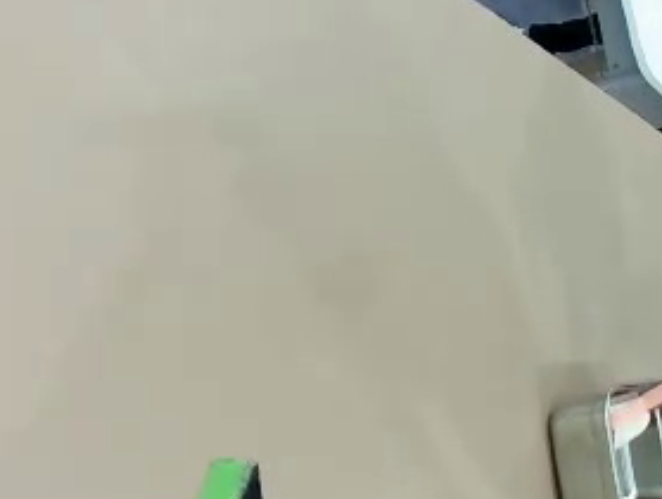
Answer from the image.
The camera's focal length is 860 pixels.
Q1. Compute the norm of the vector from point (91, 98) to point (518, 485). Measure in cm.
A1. 40.8

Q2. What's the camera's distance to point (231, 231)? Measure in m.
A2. 0.429

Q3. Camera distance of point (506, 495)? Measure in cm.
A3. 58.5

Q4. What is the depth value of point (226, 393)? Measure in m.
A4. 0.399

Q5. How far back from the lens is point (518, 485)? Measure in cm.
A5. 60.0

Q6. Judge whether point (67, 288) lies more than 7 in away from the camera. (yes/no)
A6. yes

